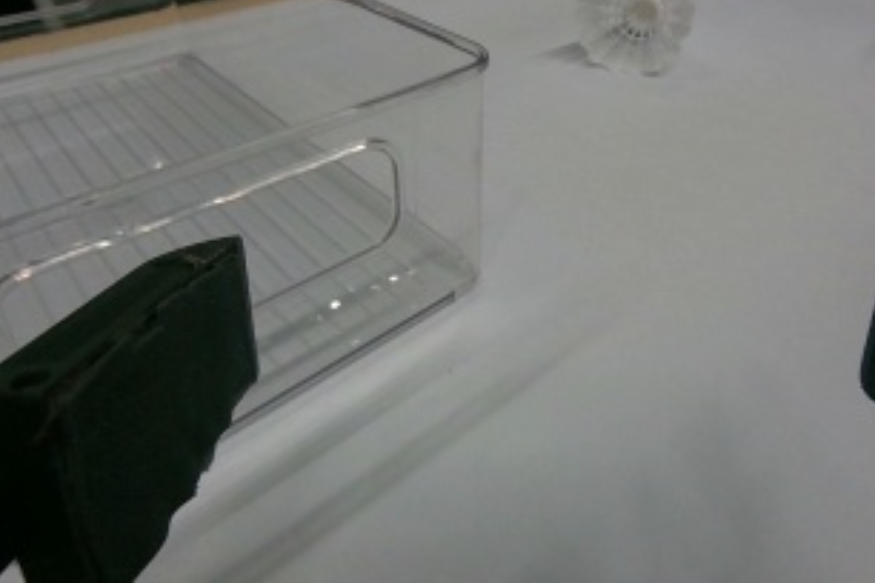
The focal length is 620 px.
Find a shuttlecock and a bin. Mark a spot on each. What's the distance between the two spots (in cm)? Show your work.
Shuttlecock: at (636, 12), depth ≈ 33.4 cm
Bin: at (181, 184), depth ≈ 11.6 cm
Offset in the image plane ≈ 17.5 cm
Depth offset = 33.4 - 11.6 = 21.8 cm
Total distance = √(offset in the image plane² + depth offset²) = √(17.5² + 21.8²) = 28.0 cm
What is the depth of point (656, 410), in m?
0.17
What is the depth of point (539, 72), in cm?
33.0
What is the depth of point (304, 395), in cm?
16.3
